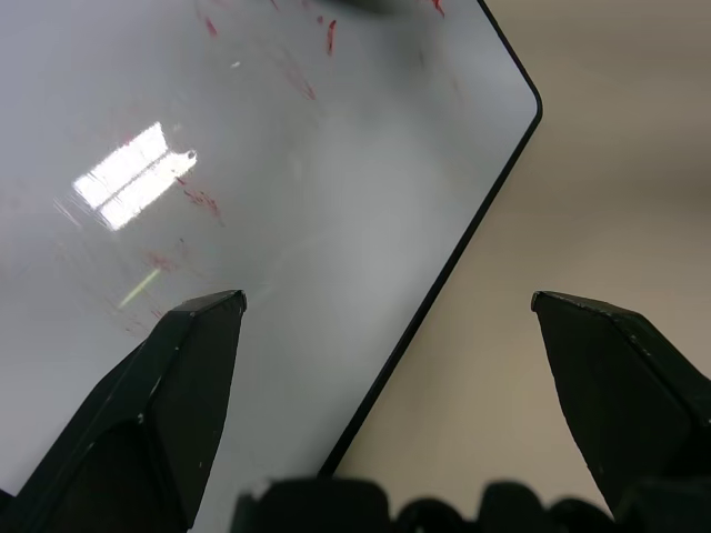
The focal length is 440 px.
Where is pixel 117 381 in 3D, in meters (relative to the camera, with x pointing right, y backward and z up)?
(-0.035, -0.063, -0.016)

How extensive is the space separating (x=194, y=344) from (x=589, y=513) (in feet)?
0.203

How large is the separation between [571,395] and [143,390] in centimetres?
7.8

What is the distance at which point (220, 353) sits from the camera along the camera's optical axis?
8.6cm

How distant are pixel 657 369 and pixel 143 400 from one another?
76mm

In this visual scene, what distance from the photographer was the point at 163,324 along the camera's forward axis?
72 millimetres

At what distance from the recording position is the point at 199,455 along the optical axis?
0.239ft

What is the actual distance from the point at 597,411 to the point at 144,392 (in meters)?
0.075

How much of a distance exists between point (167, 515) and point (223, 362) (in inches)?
1.15

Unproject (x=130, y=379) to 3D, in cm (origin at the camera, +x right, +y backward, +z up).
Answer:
(-3.3, -6.3, -1.6)

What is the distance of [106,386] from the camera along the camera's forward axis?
0.207ft

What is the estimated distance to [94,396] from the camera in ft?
0.203

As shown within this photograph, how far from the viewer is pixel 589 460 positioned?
8.1cm

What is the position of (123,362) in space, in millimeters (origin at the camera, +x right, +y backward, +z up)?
(-36, -67, -15)

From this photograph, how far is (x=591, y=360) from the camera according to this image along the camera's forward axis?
0.079m

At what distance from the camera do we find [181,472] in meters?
0.066

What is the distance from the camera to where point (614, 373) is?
72mm
